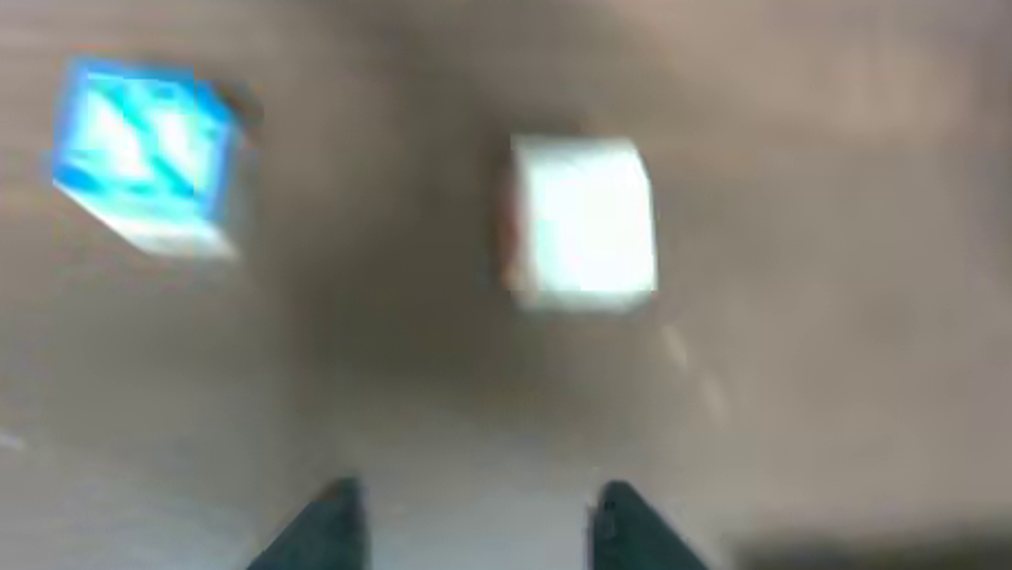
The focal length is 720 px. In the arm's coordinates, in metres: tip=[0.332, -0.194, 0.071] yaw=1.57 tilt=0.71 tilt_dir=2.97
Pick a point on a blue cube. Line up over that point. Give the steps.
Blue cube: at (146, 130)
Going straight down, the gripper lands at: (427, 484)
Gap right in the image ≈ -0.065 m
Gap up in the image ≈ 0.076 m
Image right, in the arm's axes = (cos(yaw), sin(yaw)) = (cos(1.57), sin(1.57)) = (0.001, 1.000)
Image up, in the arm's axes = (-sin(yaw), cos(yaw)) = (-1.000, 0.001)
Move = gap right × image right + gap up × image up = -0.065 × (0.001, 1.000) + 0.076 × (-1.000, 0.001) = (-0.076, -0.065) m
New position = tip + move = (0.332, -0.194) + (-0.076, -0.065) = (0.256, -0.259) m
Distance to move = √((-0.076)² + (-0.065)²) = 0.100 m
Lined up before moving (within 0.02 m)? 0.100 ≥ 0.02, so no
